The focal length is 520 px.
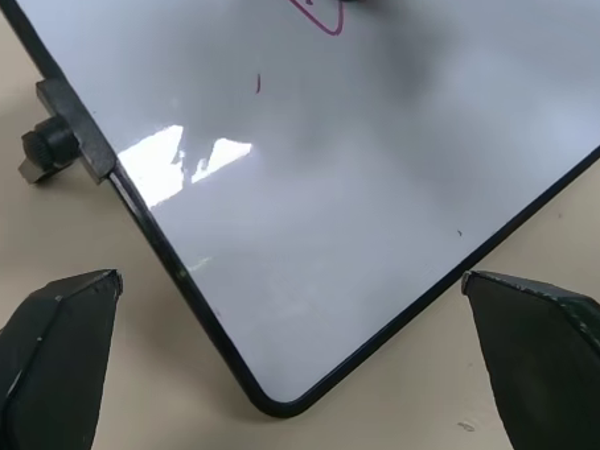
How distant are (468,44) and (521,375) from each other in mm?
171

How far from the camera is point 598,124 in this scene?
252 millimetres

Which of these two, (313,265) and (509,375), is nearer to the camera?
(509,375)

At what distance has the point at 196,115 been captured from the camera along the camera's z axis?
0.567 ft

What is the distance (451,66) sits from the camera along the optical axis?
0.218 m

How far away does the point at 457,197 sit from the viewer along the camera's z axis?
0.211 m

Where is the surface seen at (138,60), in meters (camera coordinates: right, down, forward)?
(-0.053, -0.054, 0.167)

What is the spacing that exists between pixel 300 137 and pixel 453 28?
85 mm

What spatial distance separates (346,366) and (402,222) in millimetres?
58

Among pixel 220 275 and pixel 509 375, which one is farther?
pixel 220 275

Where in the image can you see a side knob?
(46,152)

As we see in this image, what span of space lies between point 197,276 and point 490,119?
139 mm

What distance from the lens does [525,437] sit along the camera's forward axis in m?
0.084

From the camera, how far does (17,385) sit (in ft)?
0.198

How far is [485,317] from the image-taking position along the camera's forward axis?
0.102 metres

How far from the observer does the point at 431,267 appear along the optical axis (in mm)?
200

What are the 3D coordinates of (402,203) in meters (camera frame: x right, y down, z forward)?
(0.038, -0.008, 0.200)
